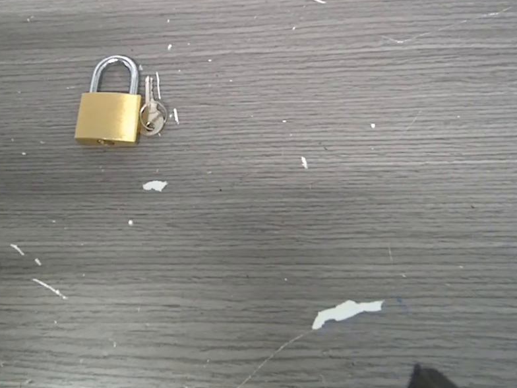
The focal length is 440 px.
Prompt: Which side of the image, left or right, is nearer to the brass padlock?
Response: left

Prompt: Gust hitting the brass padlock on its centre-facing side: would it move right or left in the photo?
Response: left

